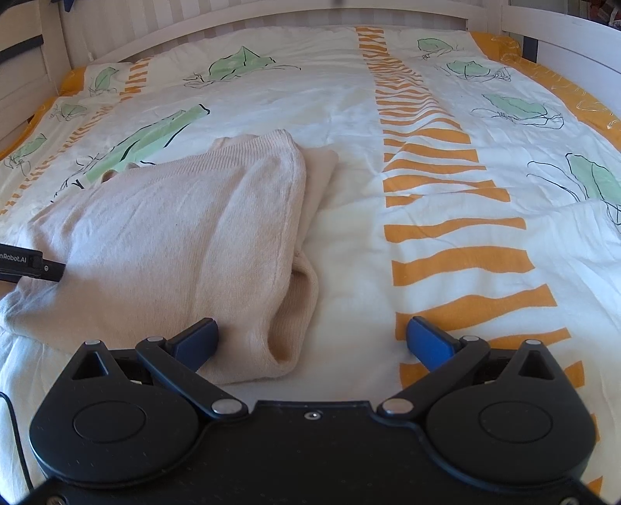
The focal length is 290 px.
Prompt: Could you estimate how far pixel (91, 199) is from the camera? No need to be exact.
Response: About 0.25 meters from the camera.

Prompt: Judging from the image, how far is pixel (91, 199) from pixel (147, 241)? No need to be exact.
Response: Somewhere around 0.17 meters.

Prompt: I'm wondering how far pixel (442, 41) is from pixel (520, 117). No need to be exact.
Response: Somewhere around 0.64 meters.

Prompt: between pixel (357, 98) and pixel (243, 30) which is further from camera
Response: Pixel (243, 30) is the more distant one.

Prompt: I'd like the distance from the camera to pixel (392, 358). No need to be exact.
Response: Its depth is about 0.12 meters.

